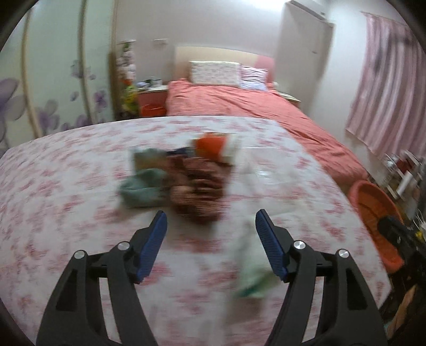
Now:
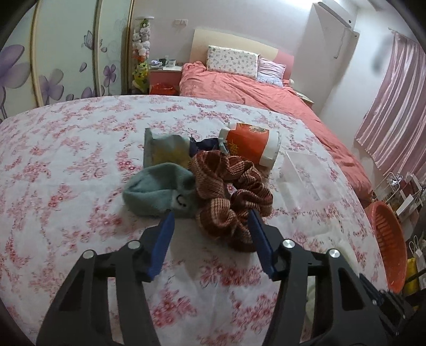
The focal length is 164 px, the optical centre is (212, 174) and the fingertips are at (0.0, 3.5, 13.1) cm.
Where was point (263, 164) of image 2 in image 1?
[222, 161]
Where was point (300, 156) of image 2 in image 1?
[267, 151]
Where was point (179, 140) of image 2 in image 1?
[155, 151]
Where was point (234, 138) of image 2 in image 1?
[202, 144]
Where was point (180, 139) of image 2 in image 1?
[156, 151]
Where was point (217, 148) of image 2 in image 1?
[183, 153]
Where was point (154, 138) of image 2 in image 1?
[137, 152]
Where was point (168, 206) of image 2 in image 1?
[152, 199]
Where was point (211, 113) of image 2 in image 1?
[187, 128]
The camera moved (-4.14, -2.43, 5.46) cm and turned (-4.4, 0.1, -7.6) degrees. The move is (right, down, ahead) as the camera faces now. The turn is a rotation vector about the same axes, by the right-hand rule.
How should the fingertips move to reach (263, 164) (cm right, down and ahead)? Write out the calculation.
In image 1: (222, 161)
Lens distortion: small
Without the rotation = (222, 161) rotated by (4.4, -0.1, 7.6) degrees = (224, 150)
Shift in x = 224 - 263 = -39 px
Pixels from centre = 224 - 212 = 12 px
Depth = (focal length × move right - pixels from centre × move ahead) / shift = (164 × (-4.14) - 12 × 5.46) / (-39) = (-678.96 - 65.52) / (-39) = -744.48 / (-39) = 19.1 cm
Right of the camera ≈ 6.2 cm
Down from the camera ≈ -1.1 cm
Offset = (right, down, depth) - fingertips = (6.2, -1.1, 19.1) - (0.0, 3.5, 13.1) = (6.2, -4.6, 6.0) cm
Between the fingers? no
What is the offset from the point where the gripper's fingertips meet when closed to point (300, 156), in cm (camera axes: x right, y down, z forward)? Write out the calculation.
In image 1: (267, 151)
Lens distortion: too large to triangulate
Depth ≈ 23.3 cm
Right of the camera ≈ 14.1 cm
Down from the camera ≈ -2.9 cm
Offset = (right, down, depth) - fingertips = (14.1, -2.9, 23.3) - (0.0, 3.5, 13.1) = (14.1, -6.4, 10.2) cm
Between the fingers? no
